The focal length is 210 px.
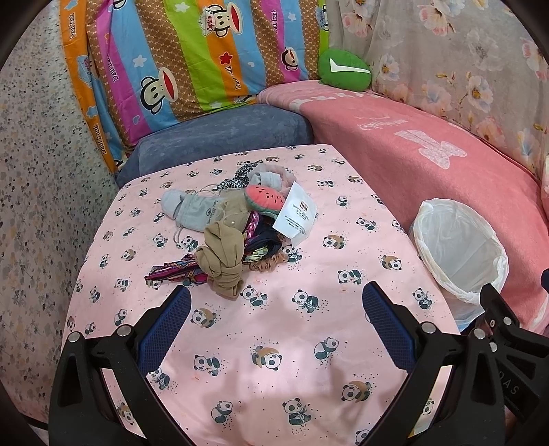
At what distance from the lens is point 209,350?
0.221 meters

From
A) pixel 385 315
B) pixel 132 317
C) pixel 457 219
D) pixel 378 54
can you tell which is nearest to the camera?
pixel 385 315

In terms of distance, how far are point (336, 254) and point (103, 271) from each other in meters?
0.438

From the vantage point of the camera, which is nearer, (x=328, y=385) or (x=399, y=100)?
(x=328, y=385)

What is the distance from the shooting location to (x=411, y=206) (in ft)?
1.668

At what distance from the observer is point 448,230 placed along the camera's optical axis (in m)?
0.389

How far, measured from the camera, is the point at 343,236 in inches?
13.30

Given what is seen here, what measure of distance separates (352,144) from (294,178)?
36.4 centimetres

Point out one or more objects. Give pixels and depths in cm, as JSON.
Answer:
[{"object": "white paper packet", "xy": [296, 214], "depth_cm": 33.2}, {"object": "knotted tan cloth", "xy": [223, 261], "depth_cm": 25.0}, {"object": "striped purple-patterned strip", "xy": [172, 271], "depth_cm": 28.2}]

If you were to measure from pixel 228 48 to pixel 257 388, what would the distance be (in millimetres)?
1186

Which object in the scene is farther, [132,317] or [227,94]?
[227,94]

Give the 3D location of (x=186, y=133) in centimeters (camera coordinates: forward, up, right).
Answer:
(77.2, 37.1, -37.1)

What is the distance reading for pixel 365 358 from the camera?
200 mm

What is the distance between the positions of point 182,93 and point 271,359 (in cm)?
106.3

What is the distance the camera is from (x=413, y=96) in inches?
33.68

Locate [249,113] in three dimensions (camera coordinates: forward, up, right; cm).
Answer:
(92.2, 52.8, -12.4)

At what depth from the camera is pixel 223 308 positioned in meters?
0.266

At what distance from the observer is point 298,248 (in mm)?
331
